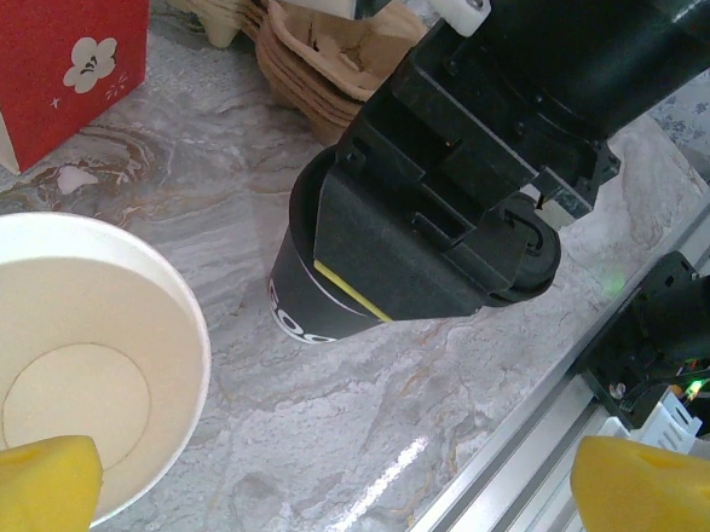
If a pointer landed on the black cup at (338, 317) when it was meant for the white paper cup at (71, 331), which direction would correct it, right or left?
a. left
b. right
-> a
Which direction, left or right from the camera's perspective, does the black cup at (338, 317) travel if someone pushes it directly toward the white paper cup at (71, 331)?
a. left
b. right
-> a
